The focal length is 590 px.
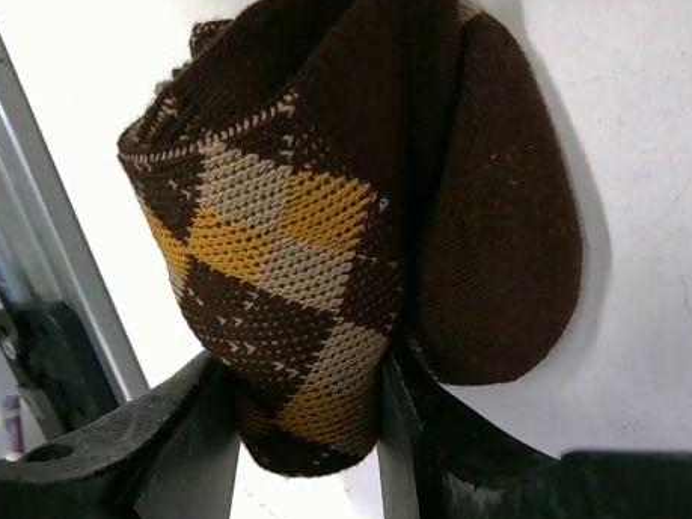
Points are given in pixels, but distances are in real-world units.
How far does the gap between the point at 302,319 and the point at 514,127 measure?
0.050m

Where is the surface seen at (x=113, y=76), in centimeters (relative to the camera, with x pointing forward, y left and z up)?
(17.8, 7.0, 5.6)

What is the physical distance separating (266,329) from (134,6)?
109 millimetres

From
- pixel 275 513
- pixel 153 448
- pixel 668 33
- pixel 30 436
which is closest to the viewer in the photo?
pixel 153 448

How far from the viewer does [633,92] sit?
10.4 centimetres

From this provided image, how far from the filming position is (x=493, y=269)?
111 mm

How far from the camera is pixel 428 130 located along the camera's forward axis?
0.340 ft

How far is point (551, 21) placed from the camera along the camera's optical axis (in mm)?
107

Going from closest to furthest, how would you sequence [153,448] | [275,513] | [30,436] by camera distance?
[153,448], [275,513], [30,436]

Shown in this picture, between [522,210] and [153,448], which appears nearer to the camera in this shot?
[153,448]

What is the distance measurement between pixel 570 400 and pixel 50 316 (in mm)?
205

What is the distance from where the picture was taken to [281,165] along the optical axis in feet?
0.301

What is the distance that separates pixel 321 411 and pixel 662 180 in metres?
0.076

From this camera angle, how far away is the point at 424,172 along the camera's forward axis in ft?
0.352

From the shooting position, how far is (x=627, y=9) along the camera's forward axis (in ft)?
0.329

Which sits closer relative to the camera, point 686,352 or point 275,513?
point 686,352

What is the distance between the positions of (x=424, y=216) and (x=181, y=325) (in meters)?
0.127

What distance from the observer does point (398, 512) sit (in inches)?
3.58

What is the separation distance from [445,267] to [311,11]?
5.1 cm

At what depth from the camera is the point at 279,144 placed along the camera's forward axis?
90mm

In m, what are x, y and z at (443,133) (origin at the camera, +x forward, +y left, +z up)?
(0.106, -0.017, 0.022)

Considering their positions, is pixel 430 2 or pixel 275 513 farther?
pixel 275 513

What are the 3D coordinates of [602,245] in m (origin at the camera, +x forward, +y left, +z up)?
(0.118, -0.050, 0.003)
